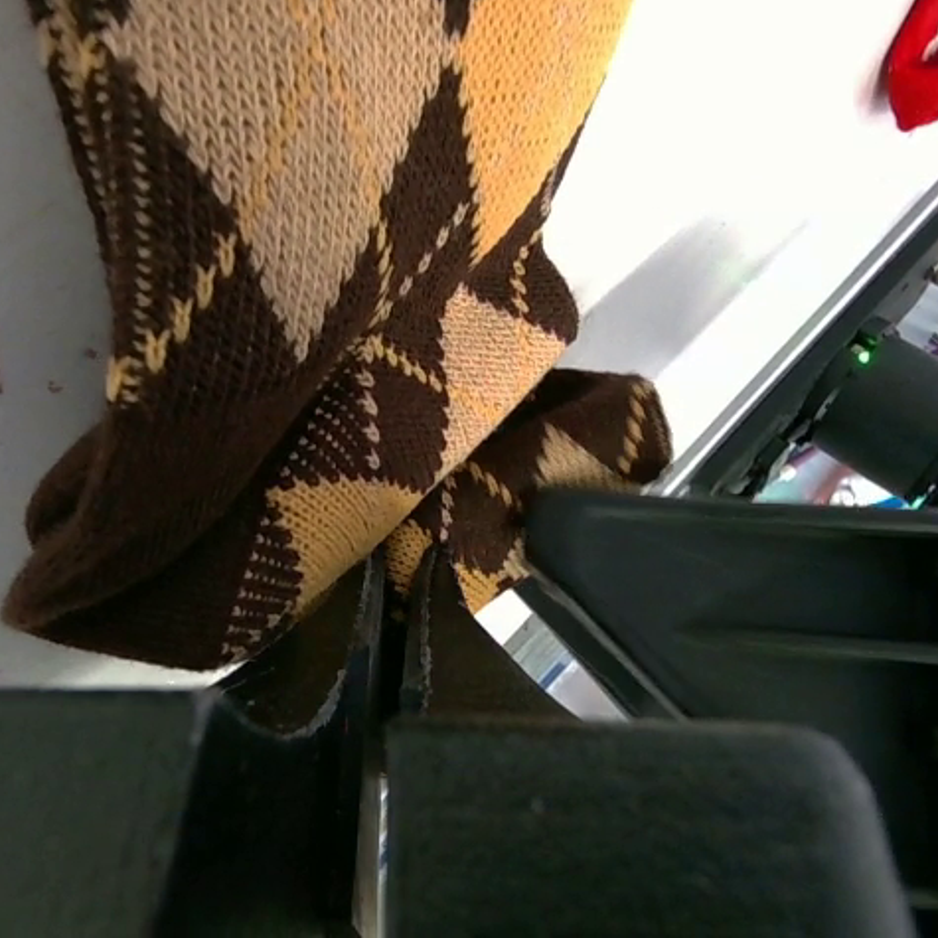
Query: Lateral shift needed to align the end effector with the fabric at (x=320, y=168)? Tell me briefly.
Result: 0.5 centimetres to the left, roughly.
